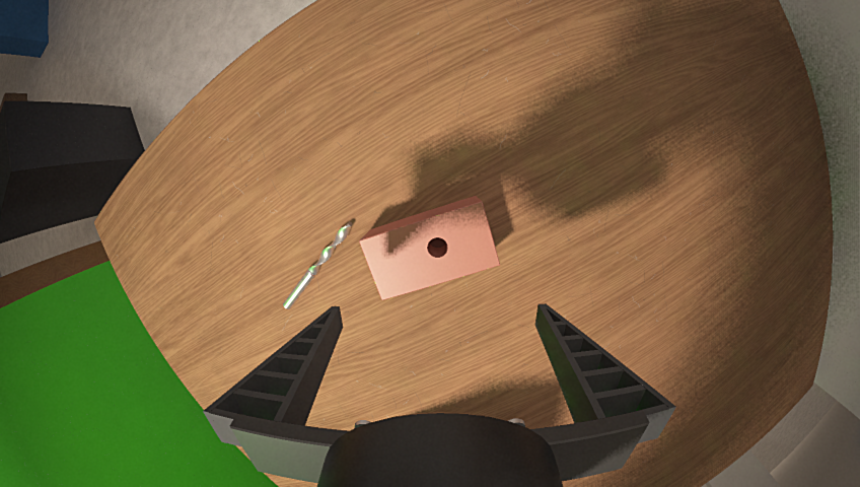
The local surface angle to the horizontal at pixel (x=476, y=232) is 0°.
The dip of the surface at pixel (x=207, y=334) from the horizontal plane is 0°.
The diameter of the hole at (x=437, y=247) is 0.012 m.
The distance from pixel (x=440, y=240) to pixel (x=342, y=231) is 0.067 m.
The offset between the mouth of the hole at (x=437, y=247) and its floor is 0.024 m.
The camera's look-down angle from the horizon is 76°.
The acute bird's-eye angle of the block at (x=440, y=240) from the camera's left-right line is 18°.
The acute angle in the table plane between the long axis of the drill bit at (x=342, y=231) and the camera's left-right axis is 48°.
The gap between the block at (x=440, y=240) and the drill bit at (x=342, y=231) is 0.012 m.
